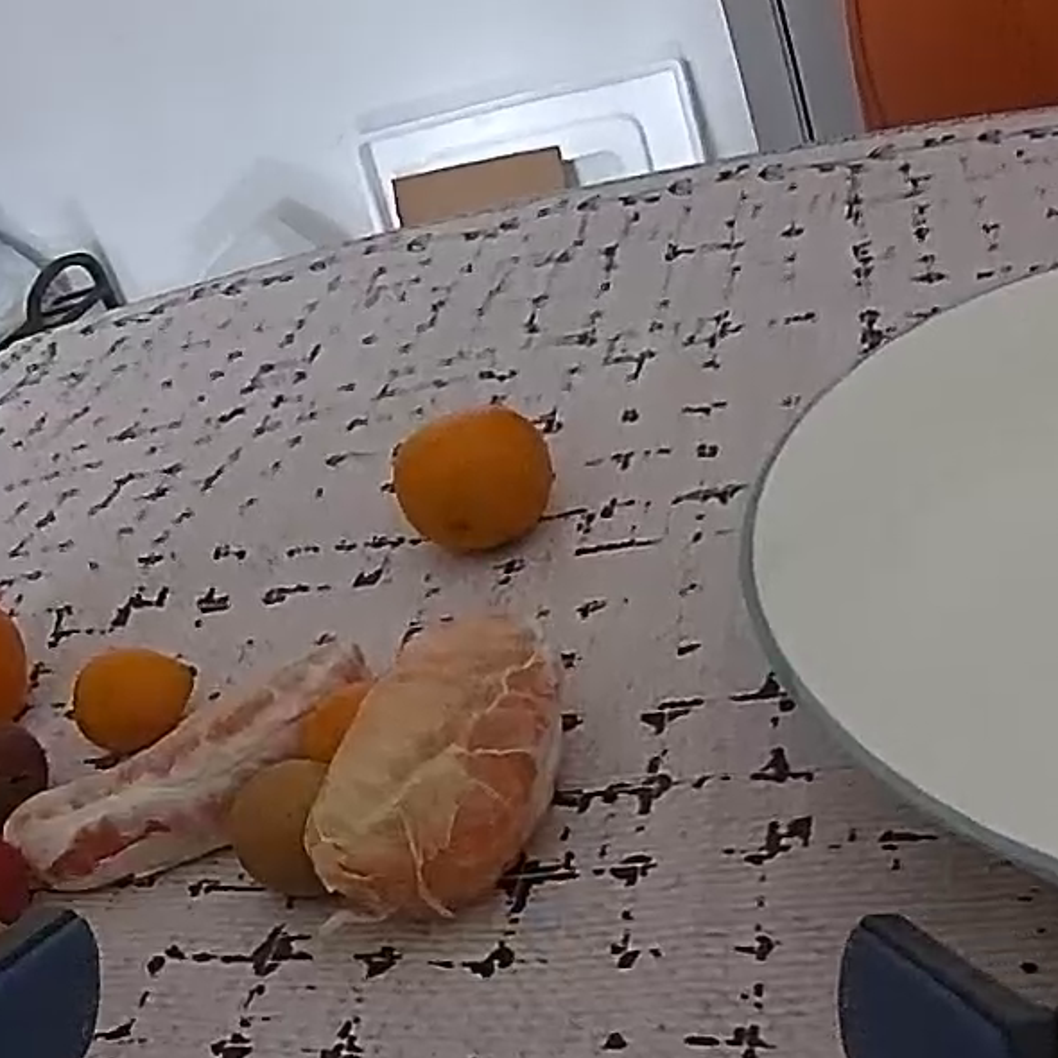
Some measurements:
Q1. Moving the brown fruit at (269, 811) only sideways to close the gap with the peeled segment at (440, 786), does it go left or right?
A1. Right.

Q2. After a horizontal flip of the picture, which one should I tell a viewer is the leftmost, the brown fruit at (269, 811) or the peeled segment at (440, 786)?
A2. The peeled segment.

